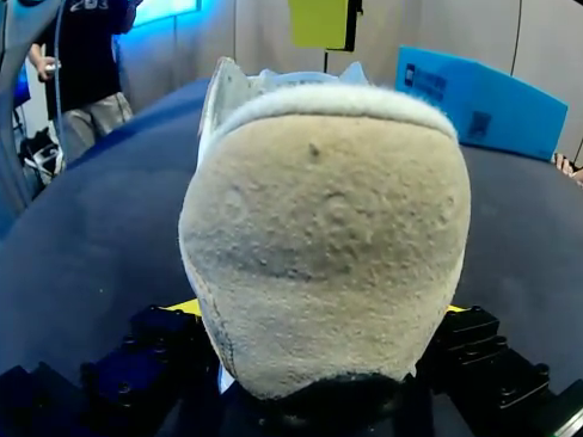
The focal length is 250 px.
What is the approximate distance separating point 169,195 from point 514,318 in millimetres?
303

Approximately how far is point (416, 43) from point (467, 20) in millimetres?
471

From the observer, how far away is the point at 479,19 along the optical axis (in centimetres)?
96.1

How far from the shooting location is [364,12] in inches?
45.00

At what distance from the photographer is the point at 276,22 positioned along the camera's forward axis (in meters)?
1.316

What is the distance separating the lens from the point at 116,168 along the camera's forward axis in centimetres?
26.9

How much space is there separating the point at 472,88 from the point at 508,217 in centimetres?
21.8

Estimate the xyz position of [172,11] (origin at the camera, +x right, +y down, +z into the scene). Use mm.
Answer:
(-933, -1484, 1221)

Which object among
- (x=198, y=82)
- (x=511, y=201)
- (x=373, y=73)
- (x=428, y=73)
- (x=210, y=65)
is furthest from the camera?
(x=210, y=65)

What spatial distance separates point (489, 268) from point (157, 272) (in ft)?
0.795

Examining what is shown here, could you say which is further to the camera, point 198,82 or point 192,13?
point 192,13

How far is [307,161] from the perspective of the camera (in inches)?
1.83

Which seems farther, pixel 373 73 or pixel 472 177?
pixel 373 73

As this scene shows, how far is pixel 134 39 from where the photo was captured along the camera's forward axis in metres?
1.279

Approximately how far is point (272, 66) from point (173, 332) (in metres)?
1.837

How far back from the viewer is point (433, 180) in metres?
0.044

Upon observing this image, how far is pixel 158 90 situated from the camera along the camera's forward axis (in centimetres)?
162.5

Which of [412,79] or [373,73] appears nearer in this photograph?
[412,79]

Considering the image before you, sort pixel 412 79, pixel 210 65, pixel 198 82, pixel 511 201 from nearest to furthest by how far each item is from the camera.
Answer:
pixel 511 201, pixel 412 79, pixel 198 82, pixel 210 65

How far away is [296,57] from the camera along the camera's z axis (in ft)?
4.678

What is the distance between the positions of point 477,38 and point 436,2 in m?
0.395

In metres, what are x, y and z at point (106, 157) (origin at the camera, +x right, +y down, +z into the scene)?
(-0.285, -0.087, 0.300)

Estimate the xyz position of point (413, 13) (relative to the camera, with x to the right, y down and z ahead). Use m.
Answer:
(0.824, -1.439, 1.168)
